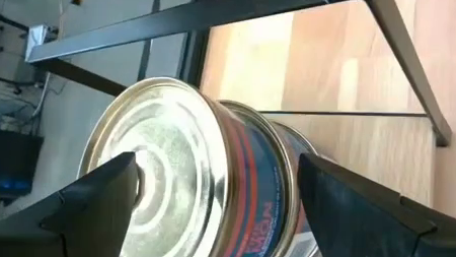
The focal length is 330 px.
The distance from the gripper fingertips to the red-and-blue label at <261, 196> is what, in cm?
1.6 centimeters.

